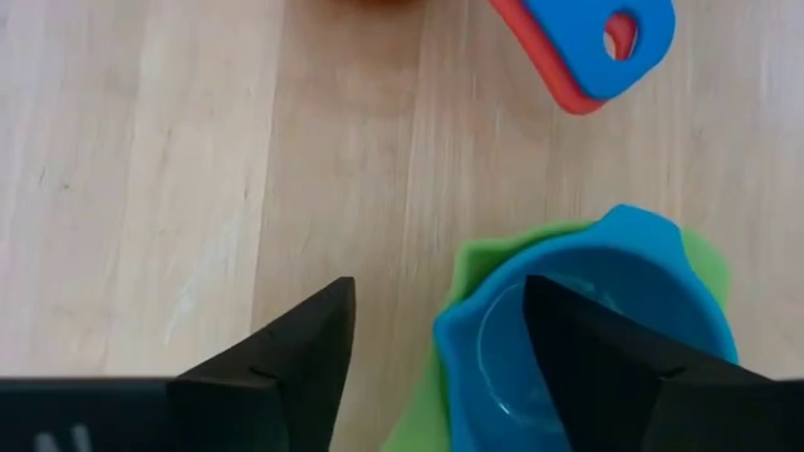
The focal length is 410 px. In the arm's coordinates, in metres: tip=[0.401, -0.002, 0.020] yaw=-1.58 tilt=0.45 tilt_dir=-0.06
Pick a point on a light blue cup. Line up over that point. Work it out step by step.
Light blue cup: at (618, 261)
Spot straight below the gripper: (435, 296)
Offset right in the picture ≈ 0.042 m
Offset up in the picture ≈ 0.010 m
Picture right, in the arm's axes = (cos(yaw), sin(yaw)) = (cos(-1.58), sin(-1.58)) = (-0.009, -1.000)
Picture up, in the arm's axes = (-sin(yaw), cos(yaw)) = (1.000, -0.009)
Move = offset right · picture right + offset up · picture up = 0.042 · (-0.009, -1.000) + 0.010 · (1.000, -0.009) = (0.010, -0.042) m
New position = tip + move = (0.401, -0.002) + (0.010, -0.042) = (0.411, -0.044) m
Length of the move = √(0.010² + (-0.042)²) = 0.043 m
Lined up before the move (within 0.02 m)? 0.043 ≥ 0.02, so no
